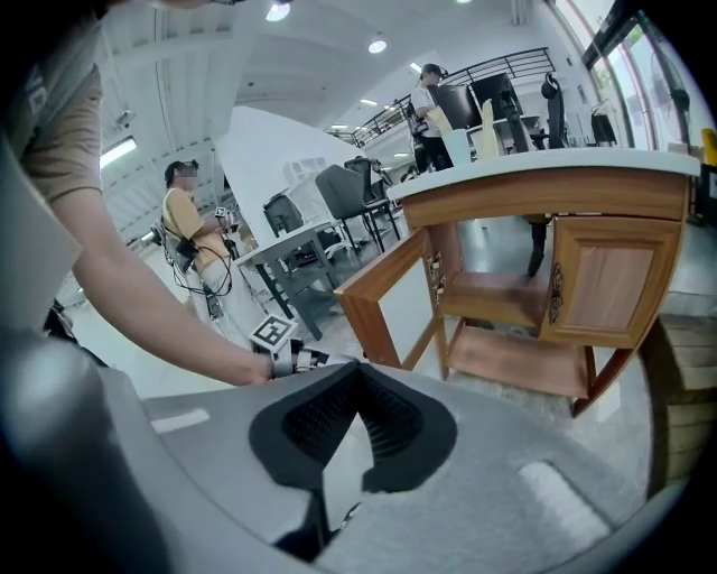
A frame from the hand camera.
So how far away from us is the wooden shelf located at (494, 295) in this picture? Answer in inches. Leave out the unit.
16.1

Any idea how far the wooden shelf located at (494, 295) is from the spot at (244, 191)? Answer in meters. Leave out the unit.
3.050

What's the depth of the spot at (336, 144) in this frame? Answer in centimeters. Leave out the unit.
377.2

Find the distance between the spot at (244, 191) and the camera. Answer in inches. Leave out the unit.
82.1

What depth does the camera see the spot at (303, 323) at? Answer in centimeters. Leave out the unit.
148.5

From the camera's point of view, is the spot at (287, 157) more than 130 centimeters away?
Yes

